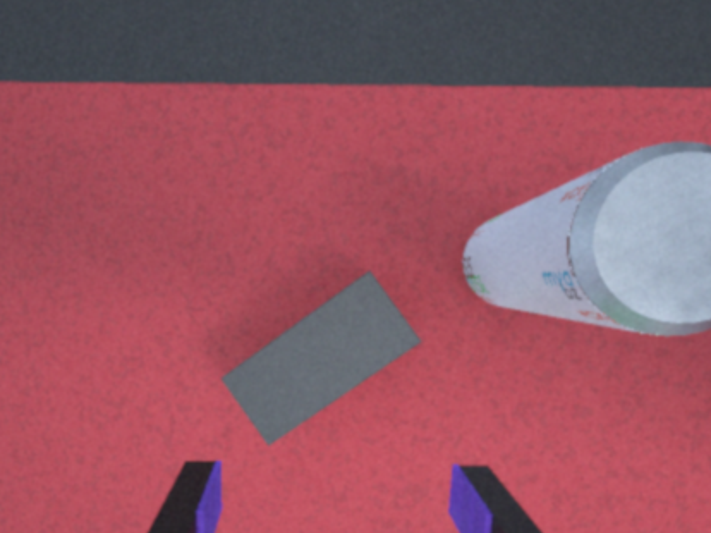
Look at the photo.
1. Gripper vs the can at (627, 245) in the camera picture: move up or move down to point straight at it? Answer in JSON.
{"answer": "up"}
2. distance gripper fingertips→the box at (320, 358), in centimeters? Answer in JSON.
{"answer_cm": 10.9}
3. Sideways move to line up with the can at (627, 245), please. Measure in centimeters. Answer in JSON. Positive means right.
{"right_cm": 7.9}
